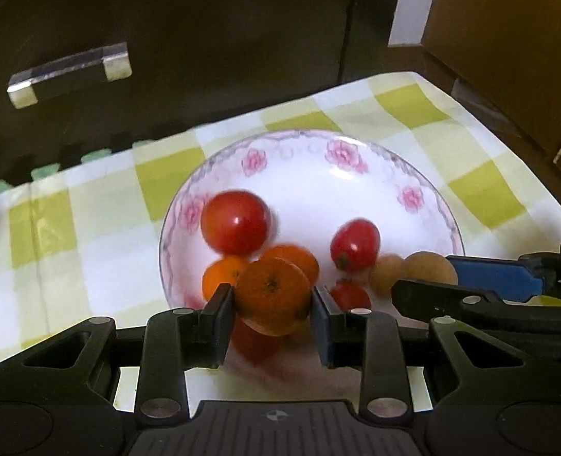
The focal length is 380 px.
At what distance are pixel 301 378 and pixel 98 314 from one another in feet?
0.422

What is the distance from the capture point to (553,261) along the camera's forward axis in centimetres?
13.6

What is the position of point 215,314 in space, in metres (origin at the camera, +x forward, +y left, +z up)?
(0.116, 0.020, -0.027)

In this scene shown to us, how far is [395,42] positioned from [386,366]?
2.960 ft

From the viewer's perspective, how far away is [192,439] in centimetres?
5.4

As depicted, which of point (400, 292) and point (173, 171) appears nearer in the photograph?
point (400, 292)

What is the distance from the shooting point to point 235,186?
259 millimetres

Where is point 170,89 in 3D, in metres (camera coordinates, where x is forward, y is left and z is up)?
(0.275, 0.085, 0.106)

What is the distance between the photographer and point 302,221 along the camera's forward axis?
0.842 feet

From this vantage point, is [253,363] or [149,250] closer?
[253,363]

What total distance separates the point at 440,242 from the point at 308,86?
0.608ft

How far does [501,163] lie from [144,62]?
1.001 feet

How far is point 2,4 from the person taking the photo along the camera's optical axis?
0.164 metres

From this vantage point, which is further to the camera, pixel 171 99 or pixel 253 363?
pixel 171 99

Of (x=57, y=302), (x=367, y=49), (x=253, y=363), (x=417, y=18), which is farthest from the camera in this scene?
(x=417, y=18)

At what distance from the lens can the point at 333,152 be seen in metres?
0.271

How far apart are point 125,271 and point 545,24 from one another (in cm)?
74.7

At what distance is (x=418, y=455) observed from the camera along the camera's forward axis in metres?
0.050

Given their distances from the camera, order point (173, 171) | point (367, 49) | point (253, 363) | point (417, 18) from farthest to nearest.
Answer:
point (417, 18), point (367, 49), point (173, 171), point (253, 363)

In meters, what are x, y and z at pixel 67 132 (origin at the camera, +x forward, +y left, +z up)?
(0.263, 0.168, 0.073)

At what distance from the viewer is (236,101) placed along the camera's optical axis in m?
0.310

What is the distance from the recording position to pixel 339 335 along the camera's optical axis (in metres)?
0.108

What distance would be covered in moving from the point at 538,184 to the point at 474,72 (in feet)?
1.818
